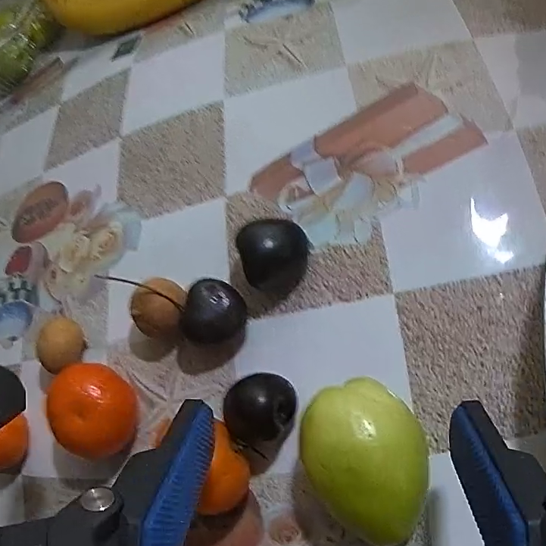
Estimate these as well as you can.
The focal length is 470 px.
1. In this image, is the green fruit located at (x=361, y=440) narrower than 70 millimetres?
Yep.
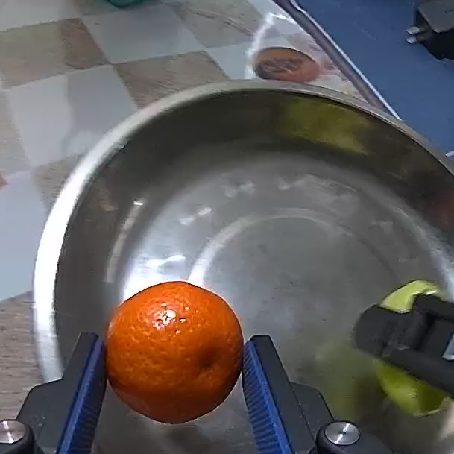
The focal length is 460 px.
2. In this image, is the orange located at (x=175, y=341) narrower than 70 millimetres?
Yep.
